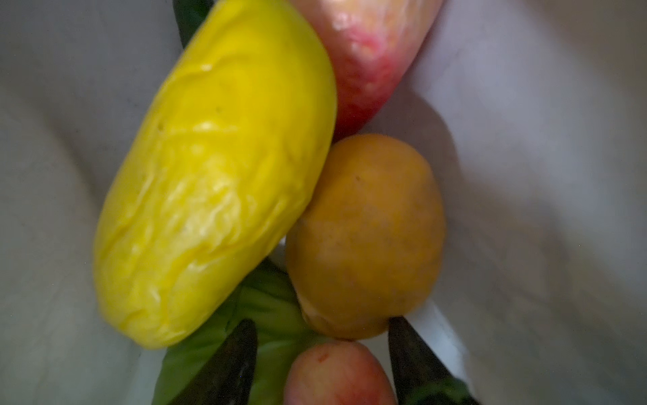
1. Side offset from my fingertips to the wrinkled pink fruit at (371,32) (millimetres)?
right by 14 mm
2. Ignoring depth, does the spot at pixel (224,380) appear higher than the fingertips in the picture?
no
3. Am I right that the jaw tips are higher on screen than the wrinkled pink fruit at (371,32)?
no
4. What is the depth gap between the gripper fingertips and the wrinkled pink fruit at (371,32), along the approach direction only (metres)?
0.008 m
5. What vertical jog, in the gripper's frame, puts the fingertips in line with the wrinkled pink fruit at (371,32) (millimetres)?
up by 97 mm
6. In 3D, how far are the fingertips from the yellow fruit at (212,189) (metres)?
0.073 m
